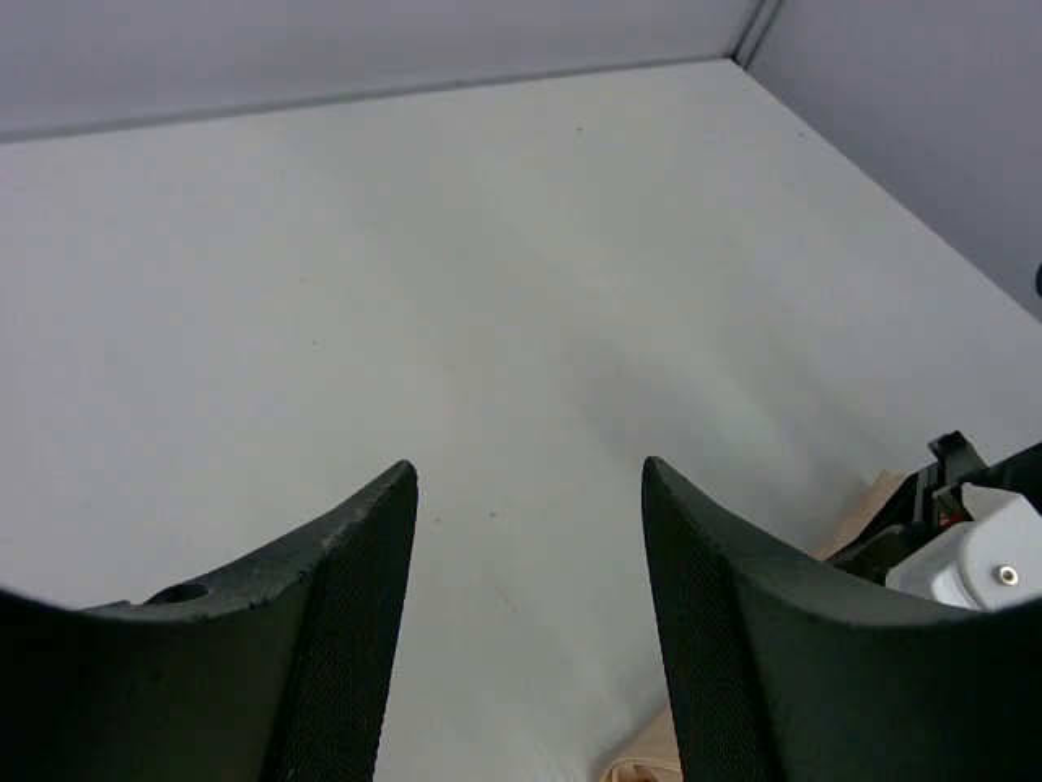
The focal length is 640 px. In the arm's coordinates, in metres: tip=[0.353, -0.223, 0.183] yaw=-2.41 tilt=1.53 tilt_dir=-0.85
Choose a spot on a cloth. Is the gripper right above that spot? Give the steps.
Cloth: at (648, 758)
Spot straight below the gripper: (435, 664)
Error right in the picture ≈ 0.090 m
Error up in the picture ≈ -0.036 m
Picture right, in the arm's axes = (cos(yaw), sin(yaw)) = (cos(-2.41), sin(-2.41)) = (-0.744, -0.668)
Picture up, in the arm's axes = (-sin(yaw), cos(yaw)) = (0.668, -0.744)
Move = error right × picture right + error up × picture up = 0.090 × (-0.744, -0.668) + (-0.036) × (0.668, -0.744) = (-0.091, -0.033) m
New position = tip + move = (0.353, -0.223) + (-0.091, -0.033) = (0.262, -0.256) m
Distance to move = √((-0.091)² + (-0.033)²) = 0.097 m
Lined up (within 0.02 m)? 0.097 ≥ 0.02, so no
